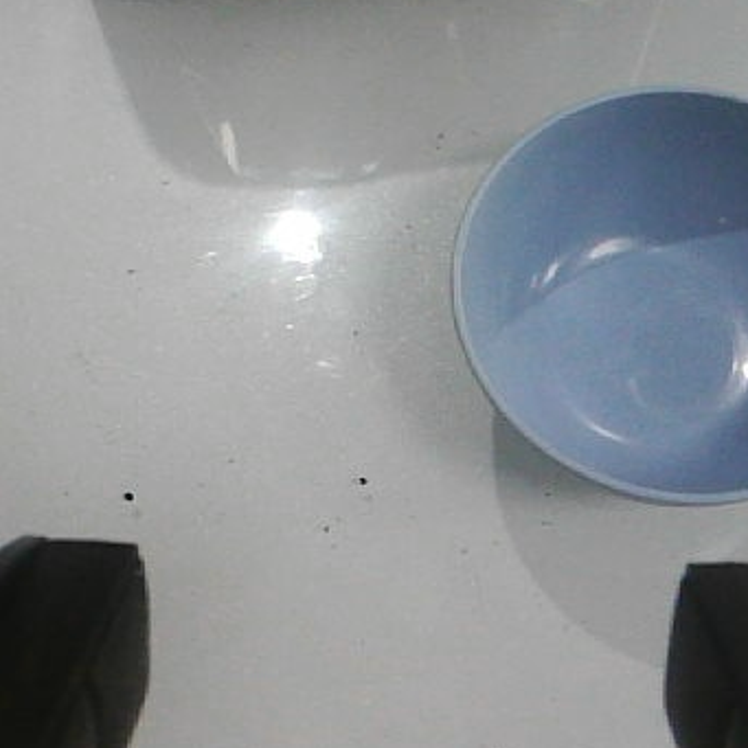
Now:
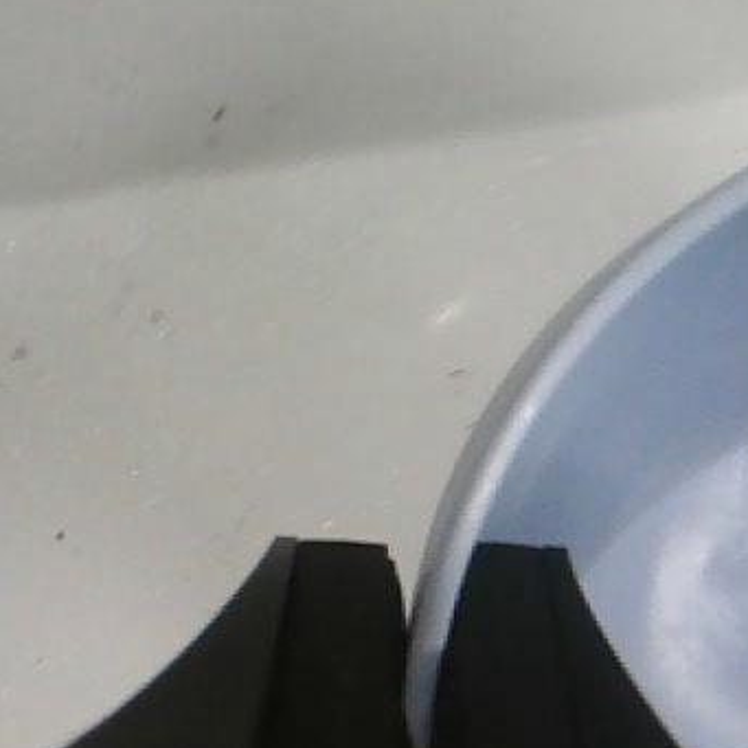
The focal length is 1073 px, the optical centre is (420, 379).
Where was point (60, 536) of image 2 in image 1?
[366, 339]
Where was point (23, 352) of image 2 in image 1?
[351, 247]
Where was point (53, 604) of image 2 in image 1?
[361, 374]
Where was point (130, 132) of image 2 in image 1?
[410, 144]
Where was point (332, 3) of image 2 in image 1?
[513, 83]
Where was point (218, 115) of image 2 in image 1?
[455, 135]
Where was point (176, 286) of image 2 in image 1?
[431, 214]
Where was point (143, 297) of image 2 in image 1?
[414, 220]
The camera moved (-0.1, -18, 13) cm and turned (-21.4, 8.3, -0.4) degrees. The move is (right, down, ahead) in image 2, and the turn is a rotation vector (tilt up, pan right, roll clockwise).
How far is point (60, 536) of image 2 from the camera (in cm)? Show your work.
In image 1: (366, 339)
Lens distortion: small
With the camera's turn undone = (366, 339) rotated by (21.4, -8.3, 0.4) degrees = (196, -95)
Disparity in y = -95 − 536 = -631 px
Pixels from centre = -95 − 379 = -474 px
Depth = (focal length × move down − pixels from centre × move ahead) / disparity = (1073 × (-18) − (-474) × 13) / (-631) = (-19314 − (-6162)) / (-631) = -13152 / (-631) = 20.8 cm
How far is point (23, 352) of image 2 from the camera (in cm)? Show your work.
In image 1: (351, 247)
Lens distortion: small
With the camera's turn undone = (351, 247) rotated by (21.4, -8.3, 0.4) degrees = (173, -212)
Disparity in y = -212 − 352 = -564 px
Pixels from centre = -212 − 379 = -591 px
Depth = (focal length × move down − pixels from centre × move ahead) / disparity = (1073 × (-18) − (-591) × 13) / (-564) = (-19314 − (-7683)) / (-564) = -11631 / (-564) = 20.6 cm
